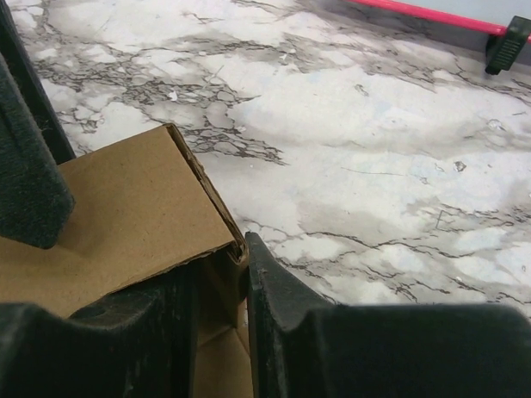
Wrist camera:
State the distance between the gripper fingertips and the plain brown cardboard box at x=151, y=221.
The plain brown cardboard box lies roughly 5.3 centimetres from the fingertips.

